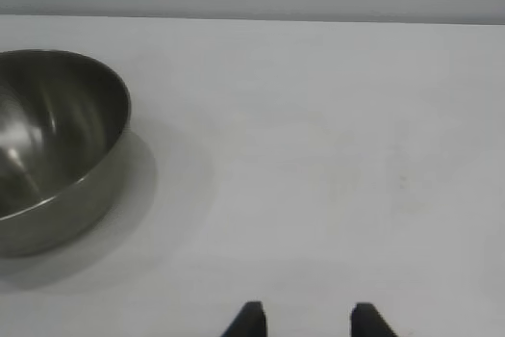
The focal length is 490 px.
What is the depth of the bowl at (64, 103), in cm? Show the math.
Real span ≈ 15.5 cm
Edge pixels: (65, 51), (65, 241)
Apparent span = 241 - 51 = 190 px
Depth = focal length · real span / apparent span = 490 · 15.5 / 190 = 40.0 cm
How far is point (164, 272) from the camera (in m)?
0.365
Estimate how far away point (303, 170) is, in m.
0.428
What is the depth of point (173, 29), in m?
0.572
